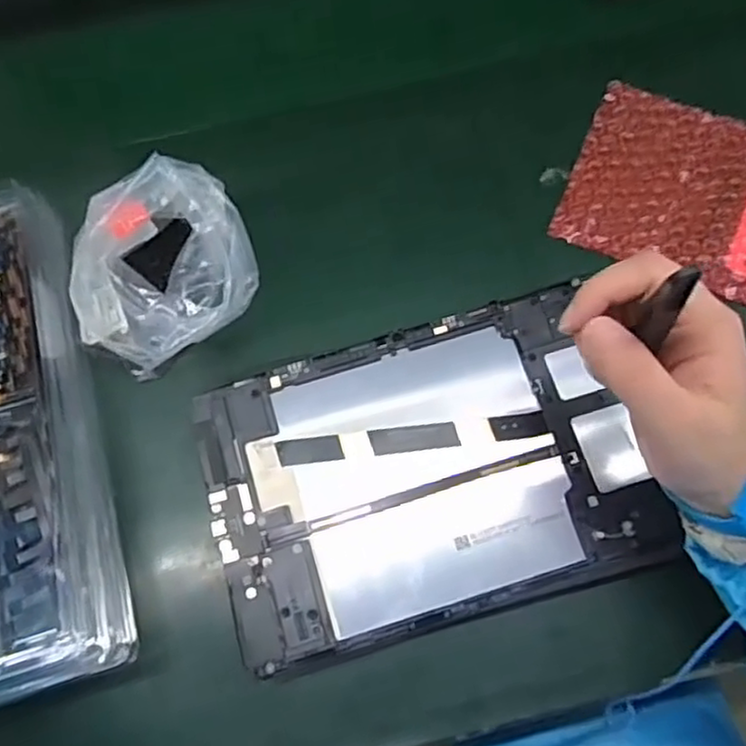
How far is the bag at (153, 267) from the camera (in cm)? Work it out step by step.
Opposite edges: (78, 329), (240, 213)
Real size ≈ 11.3 cm
Apparent size = √((240 - 78)² + (329 - 213)²) = 199 px
Focal length ≈ 700 px
Depth = focal length × real size / apparent size = 700 × 11.3 / 199 = 39.7 cm
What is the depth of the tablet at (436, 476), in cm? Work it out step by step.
Opposite edges: (215, 546), (629, 419)
Real size ≈ 22.6 cm
Apparent size = √((629 - 215)² + (546 - 419)²) = 433 px
Depth = focal length × real size / apparent size = 700 × 22.6 / 433 = 36.5 cm
